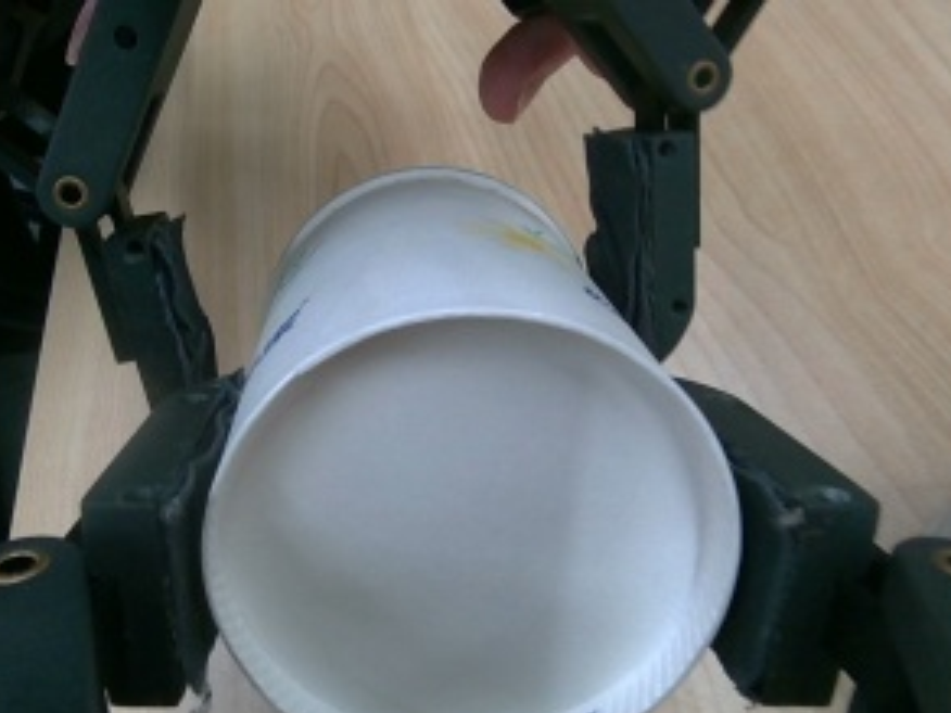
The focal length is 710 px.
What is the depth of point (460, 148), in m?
0.28
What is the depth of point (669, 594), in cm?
7.1
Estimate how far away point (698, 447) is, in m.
0.07
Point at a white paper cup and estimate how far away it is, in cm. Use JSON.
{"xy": [470, 516], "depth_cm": 6.8}
